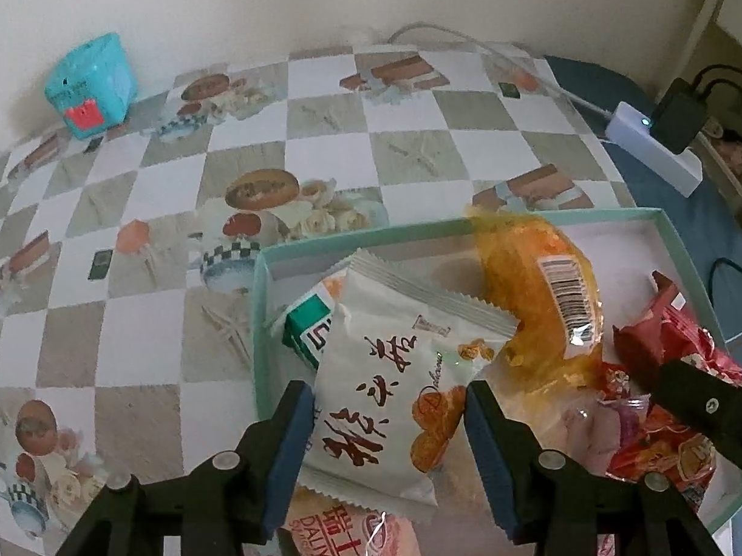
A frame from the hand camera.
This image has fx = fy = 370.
Q1. right or left: where does the white snack packet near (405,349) have to go to get to the tray near (624,243)?
A1. right

Q2. At a 4 inches opening, is the white snack packet narrow enough for the gripper fingers? Write 1 for yes and 0 for no.
A2. 1

Q3. To land on the white snack packet, should the tray near (624,243) move up or down on screen?
A3. down

Q4. Which way, closer to the camera or farther from it, must the white snack packet be carried to arrive at the tray near (624,243)?
A4. farther

